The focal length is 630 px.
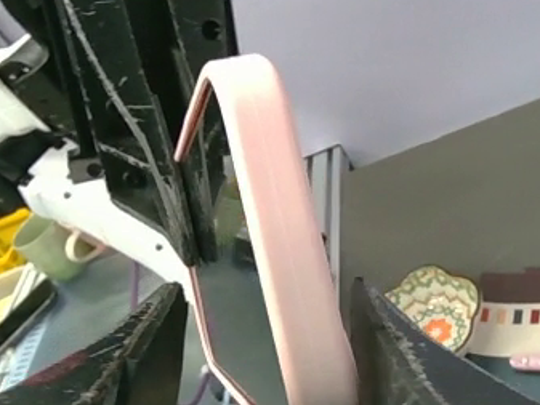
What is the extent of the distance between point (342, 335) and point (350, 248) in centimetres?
59.9

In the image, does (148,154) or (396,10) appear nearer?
(148,154)

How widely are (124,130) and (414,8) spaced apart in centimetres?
54.7

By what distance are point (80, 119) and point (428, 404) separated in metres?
0.209

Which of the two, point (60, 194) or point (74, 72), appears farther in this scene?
point (60, 194)

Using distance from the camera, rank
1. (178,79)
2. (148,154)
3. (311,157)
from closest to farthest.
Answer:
(148,154), (178,79), (311,157)

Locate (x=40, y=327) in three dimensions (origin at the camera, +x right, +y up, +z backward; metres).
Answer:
(-0.330, -0.181, -0.910)

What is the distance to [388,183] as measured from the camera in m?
0.735

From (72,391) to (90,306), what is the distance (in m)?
0.833

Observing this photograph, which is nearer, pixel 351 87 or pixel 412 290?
pixel 412 290

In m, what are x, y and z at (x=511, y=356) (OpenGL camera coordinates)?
(0.194, -0.123, -0.495)

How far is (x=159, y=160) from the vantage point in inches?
8.01

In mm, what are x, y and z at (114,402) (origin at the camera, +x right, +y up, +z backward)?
(-21, -27, -84)

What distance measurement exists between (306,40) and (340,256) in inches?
10.12

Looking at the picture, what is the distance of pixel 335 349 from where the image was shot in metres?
0.100

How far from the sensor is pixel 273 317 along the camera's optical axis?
10.2 cm

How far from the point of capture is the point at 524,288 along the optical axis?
1.761 feet

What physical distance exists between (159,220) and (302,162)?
0.418ft

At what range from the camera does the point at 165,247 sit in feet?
1.753

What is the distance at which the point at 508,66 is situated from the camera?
73.6 centimetres

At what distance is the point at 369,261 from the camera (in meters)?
0.663

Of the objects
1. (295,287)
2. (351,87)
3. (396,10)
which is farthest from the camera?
(351,87)

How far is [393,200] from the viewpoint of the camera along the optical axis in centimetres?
70.7
